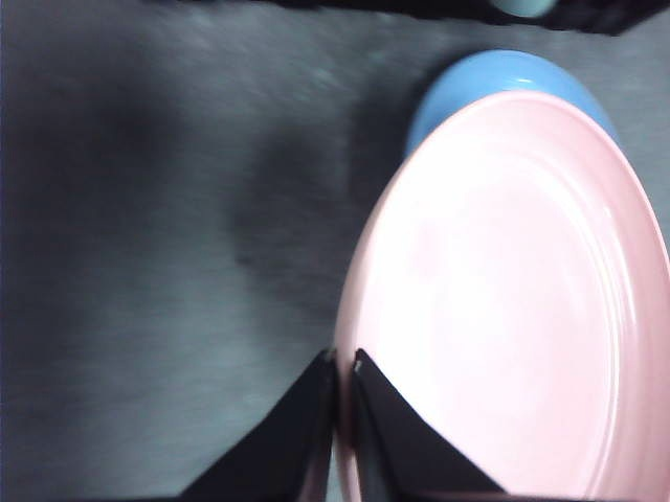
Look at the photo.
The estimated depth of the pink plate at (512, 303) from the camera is 20.0 cm.
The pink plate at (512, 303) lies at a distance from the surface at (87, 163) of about 20.8 cm.
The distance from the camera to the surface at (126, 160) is 23.9 cm.
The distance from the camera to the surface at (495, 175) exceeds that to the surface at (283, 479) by 12.9 cm.
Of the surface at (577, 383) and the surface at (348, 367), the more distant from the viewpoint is the surface at (577, 383).
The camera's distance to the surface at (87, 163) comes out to 23.2 cm.
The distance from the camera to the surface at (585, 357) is 22.0 cm.
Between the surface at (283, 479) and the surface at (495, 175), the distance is 16.3 cm.
